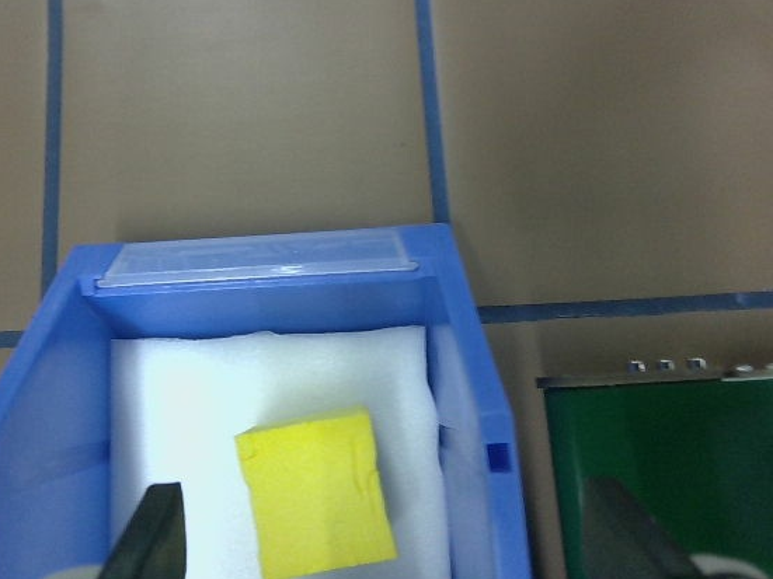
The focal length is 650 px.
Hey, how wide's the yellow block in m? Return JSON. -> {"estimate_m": 0.055}
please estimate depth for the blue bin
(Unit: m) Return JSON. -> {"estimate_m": 0.273}
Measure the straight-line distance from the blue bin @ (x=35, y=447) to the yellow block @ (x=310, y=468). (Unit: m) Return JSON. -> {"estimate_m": 0.116}
